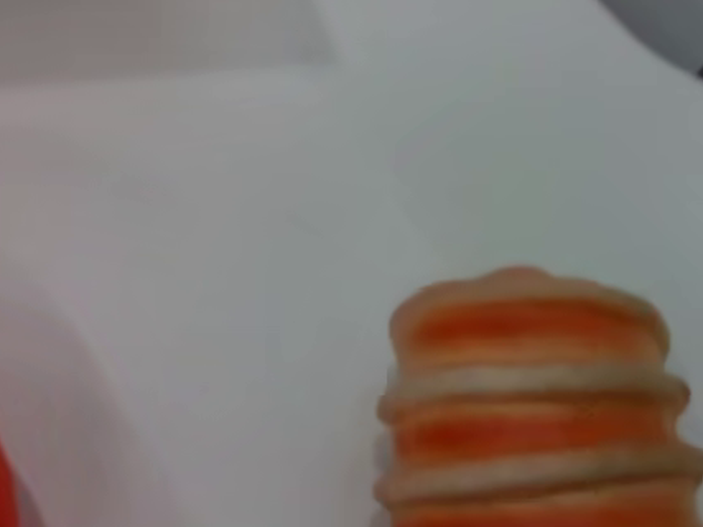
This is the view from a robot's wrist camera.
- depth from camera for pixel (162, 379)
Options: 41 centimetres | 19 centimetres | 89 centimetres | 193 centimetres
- 19 centimetres
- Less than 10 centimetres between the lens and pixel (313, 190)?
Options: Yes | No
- No
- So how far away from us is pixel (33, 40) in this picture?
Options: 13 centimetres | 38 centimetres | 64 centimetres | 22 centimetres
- 22 centimetres
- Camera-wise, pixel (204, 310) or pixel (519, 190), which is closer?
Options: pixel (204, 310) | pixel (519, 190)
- pixel (204, 310)
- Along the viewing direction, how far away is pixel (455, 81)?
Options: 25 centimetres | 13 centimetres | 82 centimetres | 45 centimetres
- 25 centimetres
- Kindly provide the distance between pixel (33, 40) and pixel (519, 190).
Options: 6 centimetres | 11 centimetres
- 11 centimetres
